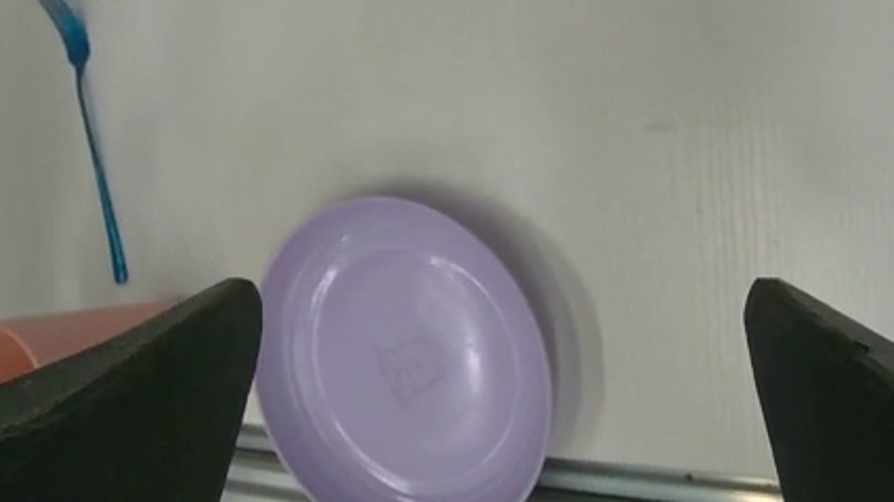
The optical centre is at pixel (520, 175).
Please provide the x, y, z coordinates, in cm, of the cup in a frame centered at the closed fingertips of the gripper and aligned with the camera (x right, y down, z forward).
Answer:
(-29.3, 8.1, 31.7)
